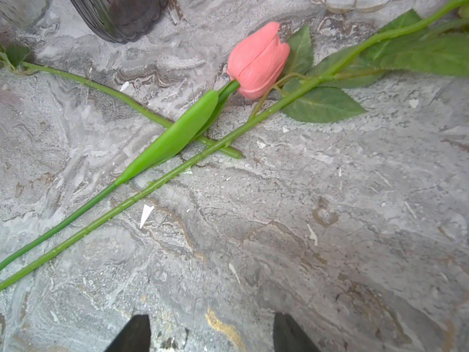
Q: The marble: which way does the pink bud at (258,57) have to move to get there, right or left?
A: Right.
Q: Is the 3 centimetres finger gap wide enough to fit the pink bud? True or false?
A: False.
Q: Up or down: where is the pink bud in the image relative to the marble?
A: Up.
